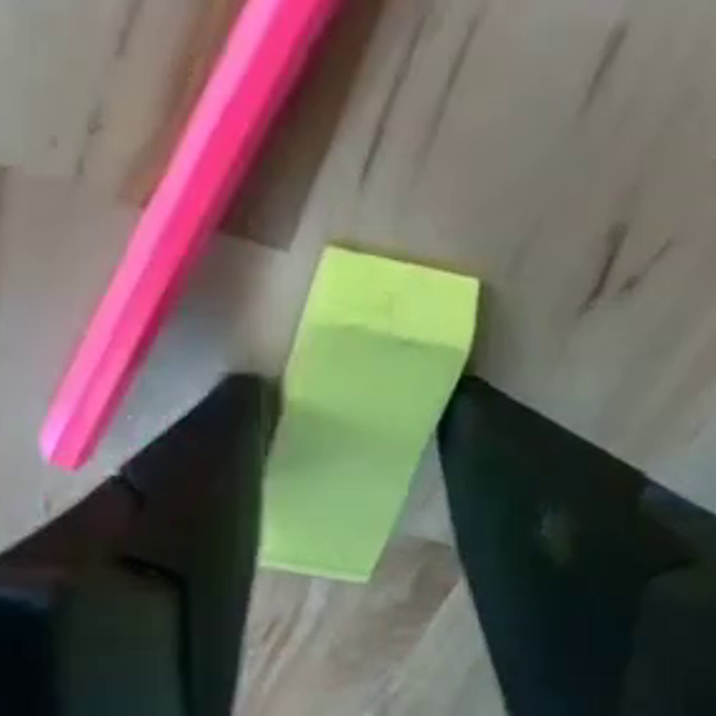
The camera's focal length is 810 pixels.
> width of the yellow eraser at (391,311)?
0.02 m
